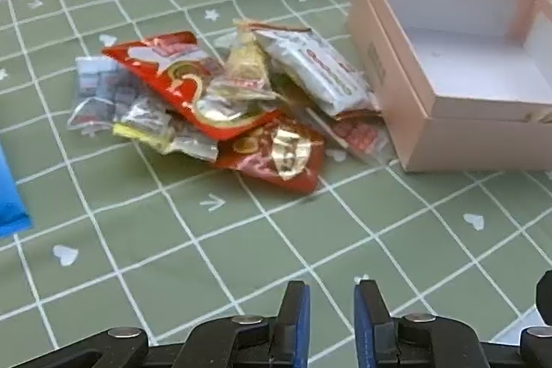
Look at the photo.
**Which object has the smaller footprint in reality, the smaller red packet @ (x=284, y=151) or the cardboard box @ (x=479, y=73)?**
smaller red packet

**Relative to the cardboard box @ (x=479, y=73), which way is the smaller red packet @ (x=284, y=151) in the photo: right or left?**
left

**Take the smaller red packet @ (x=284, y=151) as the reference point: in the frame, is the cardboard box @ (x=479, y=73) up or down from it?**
up

